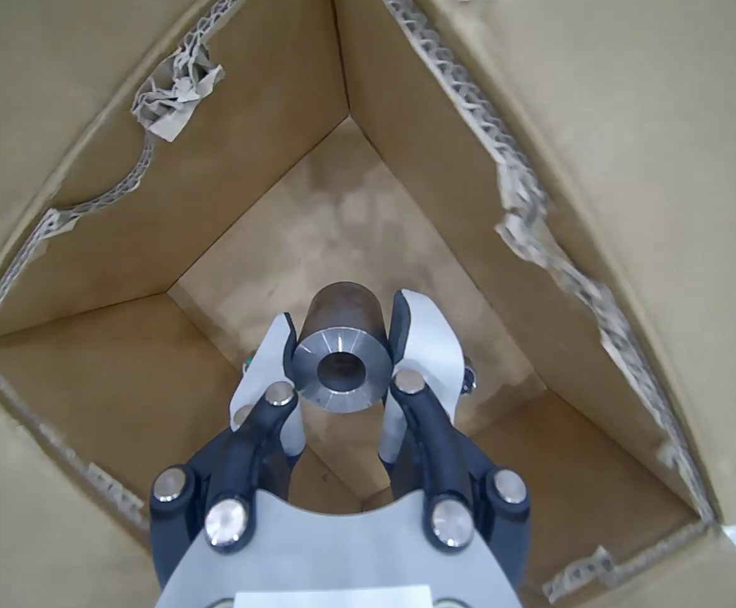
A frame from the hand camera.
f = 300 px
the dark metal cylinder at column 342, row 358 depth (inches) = 4.4
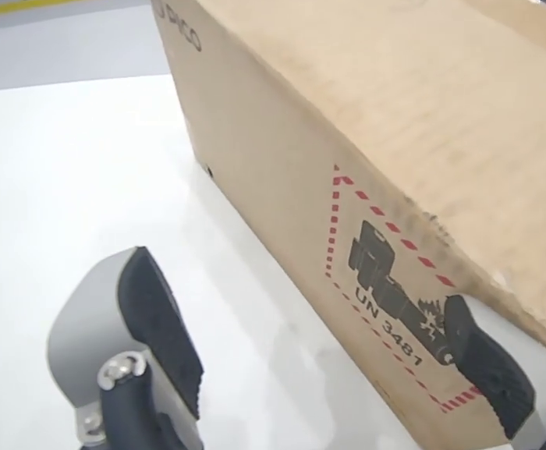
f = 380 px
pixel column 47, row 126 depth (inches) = 15.1
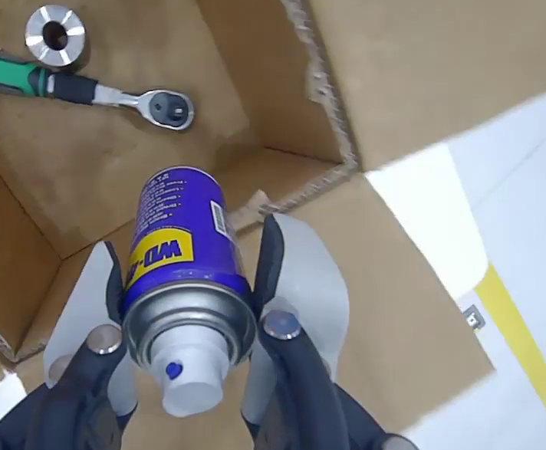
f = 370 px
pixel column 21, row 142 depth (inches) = 11.1
